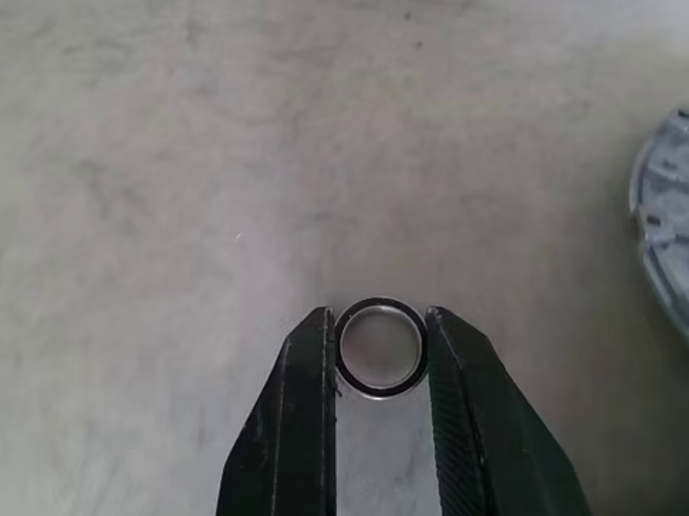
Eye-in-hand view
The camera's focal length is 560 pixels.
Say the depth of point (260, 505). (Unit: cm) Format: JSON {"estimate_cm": 6.3}
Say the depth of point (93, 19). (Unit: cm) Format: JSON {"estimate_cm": 13.6}
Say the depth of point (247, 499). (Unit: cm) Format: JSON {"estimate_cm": 6.4}
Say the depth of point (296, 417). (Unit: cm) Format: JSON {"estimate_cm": 7.2}
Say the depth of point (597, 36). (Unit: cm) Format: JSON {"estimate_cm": 12.4}
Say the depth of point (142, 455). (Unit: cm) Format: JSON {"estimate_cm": 10.1}
